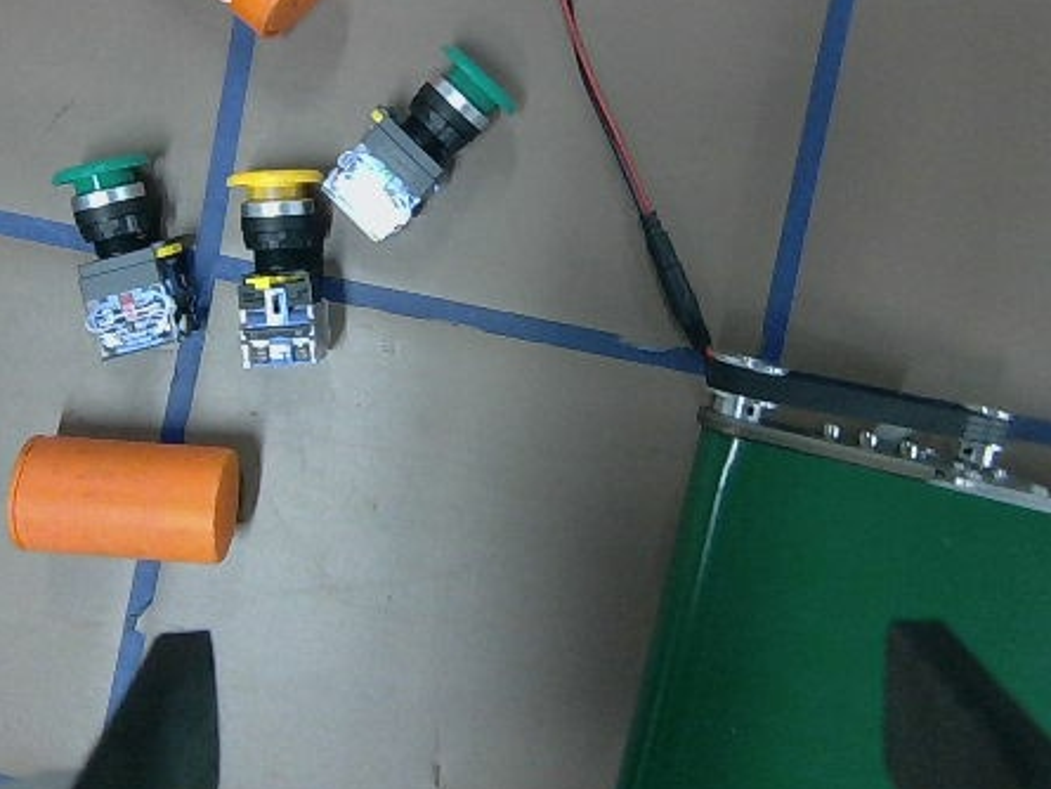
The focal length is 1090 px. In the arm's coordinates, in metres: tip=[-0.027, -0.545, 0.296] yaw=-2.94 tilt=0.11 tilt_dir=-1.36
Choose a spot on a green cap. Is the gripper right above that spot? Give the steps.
Green cap: pixel (466, 76)
Spot straight below the gripper: (492, 394)
Offset right in the picture ≈ -0.008 m
Offset up in the picture ≈ 0.128 m
Picture right, in the arm's axes = (cos(yaw), sin(yaw)) = (cos(-2.94), sin(-2.94)) = (-0.980, -0.200)
Picture up, in the arm's axes = (-sin(yaw), cos(yaw)) = (0.200, -0.980)
Move = offset right · picture right + offset up · picture up = -0.008 · (-0.980, -0.200) + 0.128 · (0.200, -0.980) = (0.033, -0.124) m
Target = tip + move = (-0.027, -0.545) + (0.033, -0.124) = (0.006, -0.669) m
Distance to move = √(0.033² + (-0.124)²) = 0.128 m
Lined up (within 0.02 m)? 0.128 ≥ 0.02, so no
